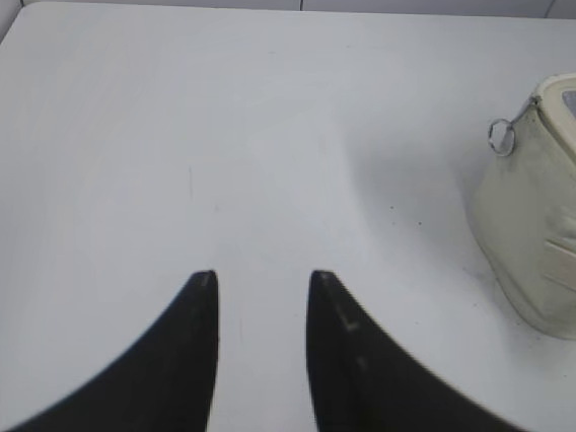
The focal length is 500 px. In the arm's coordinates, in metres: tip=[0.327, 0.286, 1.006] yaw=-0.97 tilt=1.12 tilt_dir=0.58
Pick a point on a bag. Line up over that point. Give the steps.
Bag: pixel (535, 239)
Spot straight below the gripper: below the picture
Offset right in the picture: about 0.214 m
Offset up in the picture: about 0.161 m
Picture right, in the arm's axes = (cos(yaw), sin(yaw)) = (cos(-0.97), sin(-0.97)) = (0.565, -0.825)
Picture up, in the arm's axes = (-sin(yaw), cos(yaw)) = (0.825, 0.565)
Move = offset right * picture right + offset up * picture up = 0.214 * (0.565, -0.825) + 0.161 * (0.825, 0.565) = (0.254, -0.086) m
Goal = tip + move = (0.327, 0.286) + (0.254, -0.086) = (0.581, 0.200) m
Length of the move = sqrt(0.254^2 + (-0.086)^2) = 0.268 m
Lined up already (within 0.02 m)? 0.268 >= 0.02, so no
